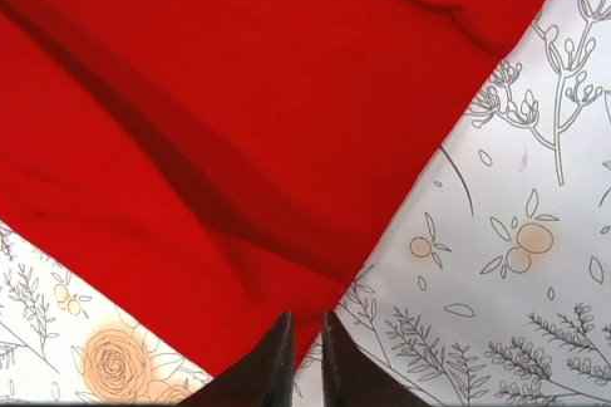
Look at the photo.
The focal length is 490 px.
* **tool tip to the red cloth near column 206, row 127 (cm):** 10.9
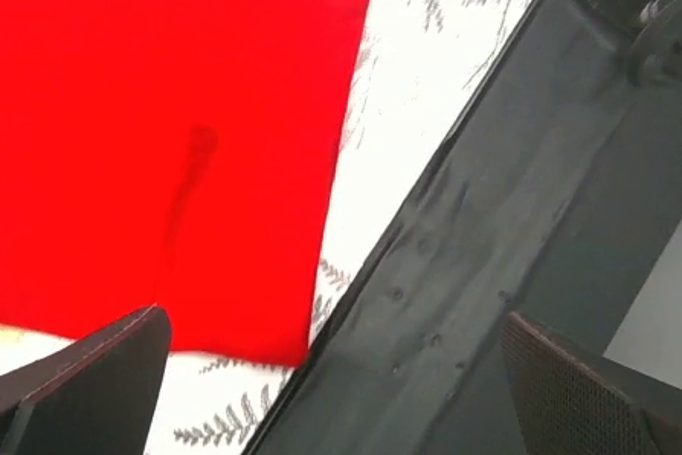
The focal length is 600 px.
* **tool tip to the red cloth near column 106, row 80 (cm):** 15.7
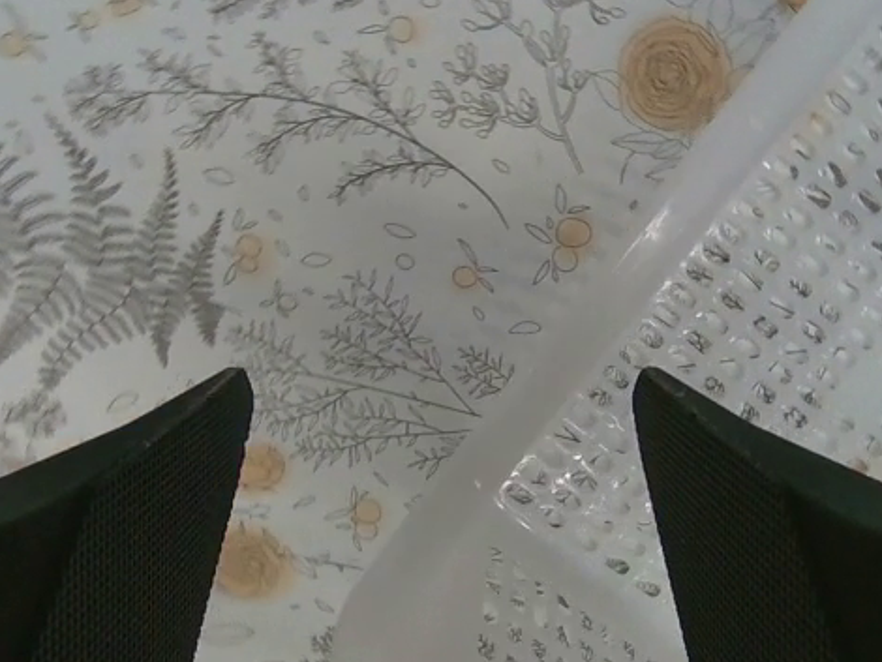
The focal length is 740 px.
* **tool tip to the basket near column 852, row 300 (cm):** 19.7
